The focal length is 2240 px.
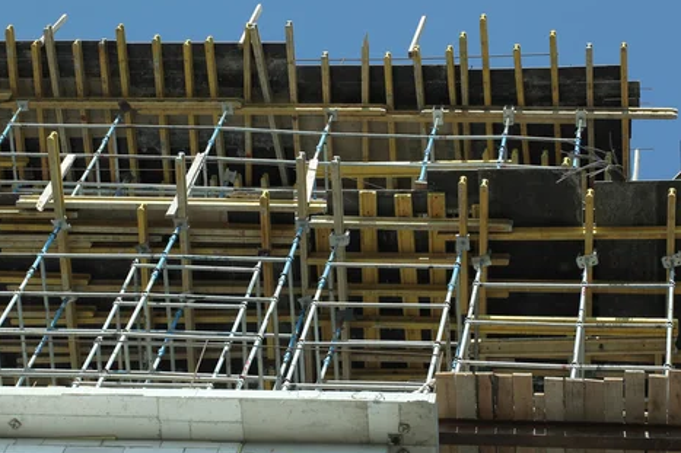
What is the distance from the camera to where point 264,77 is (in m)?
43.0

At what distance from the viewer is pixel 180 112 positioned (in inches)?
1703

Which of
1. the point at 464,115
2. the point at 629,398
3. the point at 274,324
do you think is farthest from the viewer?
the point at 464,115

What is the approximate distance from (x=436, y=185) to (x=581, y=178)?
2411 mm

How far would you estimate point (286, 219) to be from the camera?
37.1m

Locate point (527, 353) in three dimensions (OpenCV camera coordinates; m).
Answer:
(2.98, 2.03, 35.74)

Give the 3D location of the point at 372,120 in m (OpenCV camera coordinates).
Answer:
(0.62, -2.05, 43.00)

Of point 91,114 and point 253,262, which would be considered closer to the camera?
point 253,262

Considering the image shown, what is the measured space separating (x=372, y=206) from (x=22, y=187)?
33.4 feet

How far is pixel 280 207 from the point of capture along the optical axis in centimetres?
3669

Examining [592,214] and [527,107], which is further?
[527,107]

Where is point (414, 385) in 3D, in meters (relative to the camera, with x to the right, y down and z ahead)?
(1.11, 2.37, 33.31)

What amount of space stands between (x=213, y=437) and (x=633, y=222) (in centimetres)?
1100

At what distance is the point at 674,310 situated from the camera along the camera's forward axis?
3549 centimetres

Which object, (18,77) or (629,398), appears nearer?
(629,398)

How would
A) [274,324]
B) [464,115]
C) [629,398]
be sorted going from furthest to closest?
[464,115] > [274,324] > [629,398]

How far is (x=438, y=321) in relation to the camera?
3653 centimetres

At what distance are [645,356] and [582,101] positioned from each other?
27.3ft

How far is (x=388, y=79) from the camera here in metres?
42.9

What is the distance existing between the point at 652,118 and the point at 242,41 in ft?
26.2

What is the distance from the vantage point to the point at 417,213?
36279 millimetres

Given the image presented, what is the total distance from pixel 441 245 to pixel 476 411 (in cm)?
695

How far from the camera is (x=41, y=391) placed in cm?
2660
